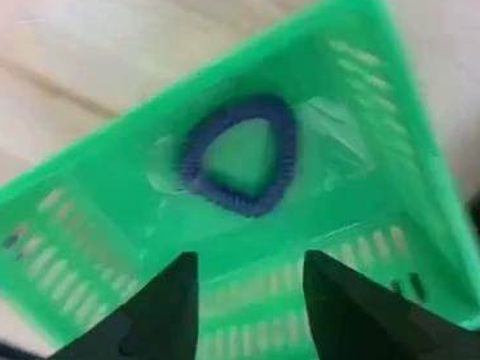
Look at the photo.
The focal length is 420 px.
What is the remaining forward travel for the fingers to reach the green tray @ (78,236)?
Approximately 7.3 cm
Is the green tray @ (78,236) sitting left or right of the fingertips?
Left
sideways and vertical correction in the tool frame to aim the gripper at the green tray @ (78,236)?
7.3 cm left and 2.4 cm down
